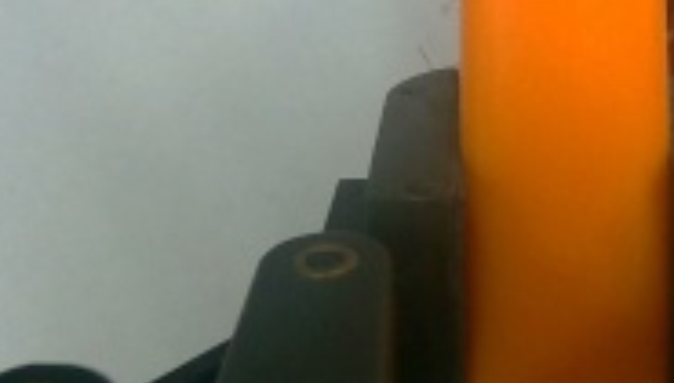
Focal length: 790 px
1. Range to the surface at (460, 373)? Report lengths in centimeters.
8.1 centimeters
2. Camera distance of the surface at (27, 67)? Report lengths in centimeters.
20.3 centimeters
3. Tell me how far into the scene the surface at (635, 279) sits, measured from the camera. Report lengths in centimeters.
7.8 centimeters
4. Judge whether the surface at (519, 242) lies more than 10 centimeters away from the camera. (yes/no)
no
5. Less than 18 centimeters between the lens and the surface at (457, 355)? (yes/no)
yes
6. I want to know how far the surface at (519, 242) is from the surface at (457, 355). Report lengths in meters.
0.013 meters
